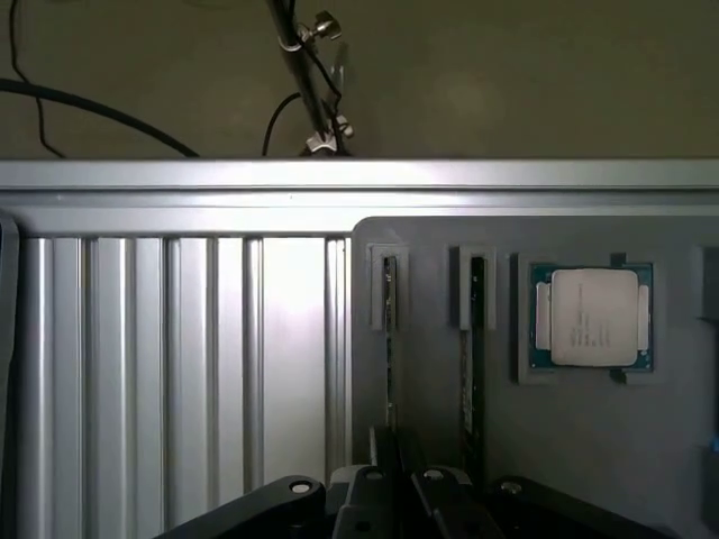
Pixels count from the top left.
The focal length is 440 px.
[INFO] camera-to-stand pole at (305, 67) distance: 432 millimeters
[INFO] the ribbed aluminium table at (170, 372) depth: 215 millimeters
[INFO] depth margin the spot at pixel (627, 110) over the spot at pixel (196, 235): 854 millimeters
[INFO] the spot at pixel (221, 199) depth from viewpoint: 216 millimeters
